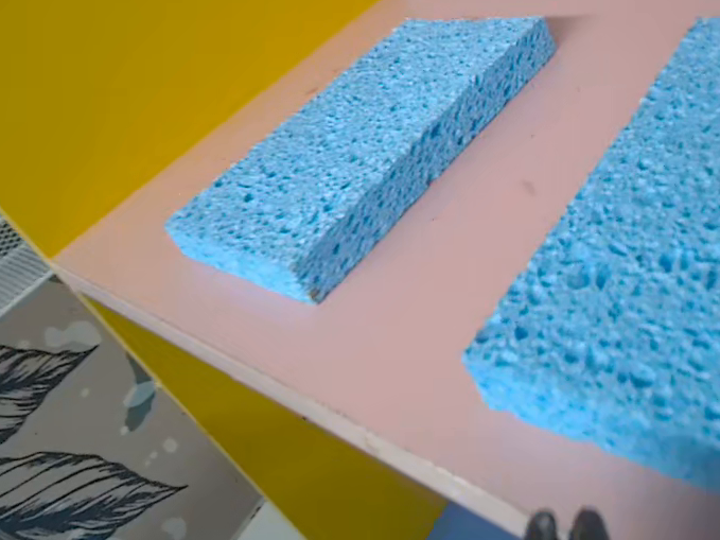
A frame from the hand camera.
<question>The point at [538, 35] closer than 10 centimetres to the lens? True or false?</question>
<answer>false</answer>
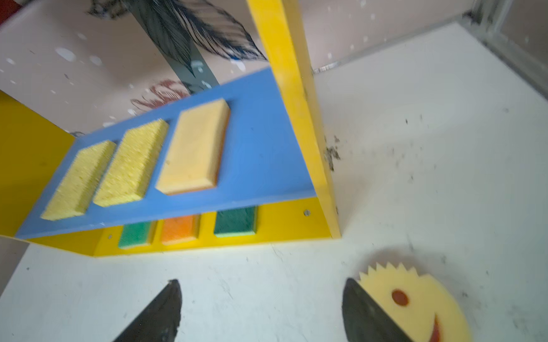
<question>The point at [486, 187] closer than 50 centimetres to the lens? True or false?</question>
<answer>true</answer>
